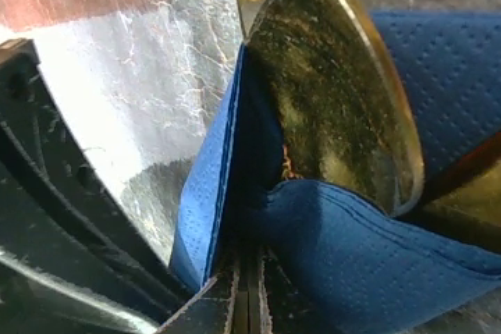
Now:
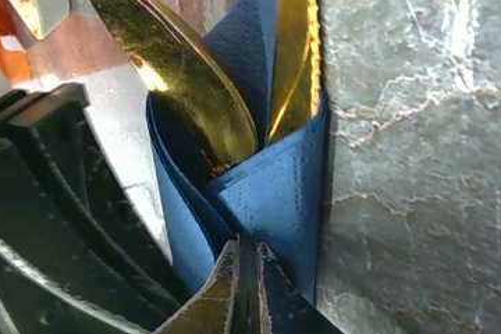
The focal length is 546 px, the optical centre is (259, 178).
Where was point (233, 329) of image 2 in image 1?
on the gripper
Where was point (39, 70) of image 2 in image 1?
out of view
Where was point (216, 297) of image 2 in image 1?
on the gripper
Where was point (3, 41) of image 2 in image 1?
out of view
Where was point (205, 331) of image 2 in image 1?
on the gripper
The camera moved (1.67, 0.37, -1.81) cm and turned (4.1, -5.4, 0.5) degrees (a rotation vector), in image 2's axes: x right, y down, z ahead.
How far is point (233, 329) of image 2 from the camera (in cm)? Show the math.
In image 1: it moves with the camera, so can't triangulate
Depth by eye ~ 8.8 cm
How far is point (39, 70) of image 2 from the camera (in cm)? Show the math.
In image 1: out of view, so can't triangulate
Depth by eye ~ 43.6 cm
